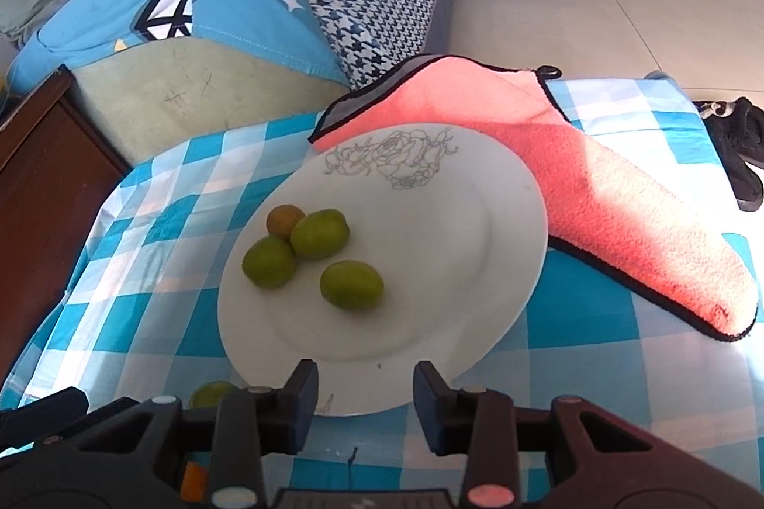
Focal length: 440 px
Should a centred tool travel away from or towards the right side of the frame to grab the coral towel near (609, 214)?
towards
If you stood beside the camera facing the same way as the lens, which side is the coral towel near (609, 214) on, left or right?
right
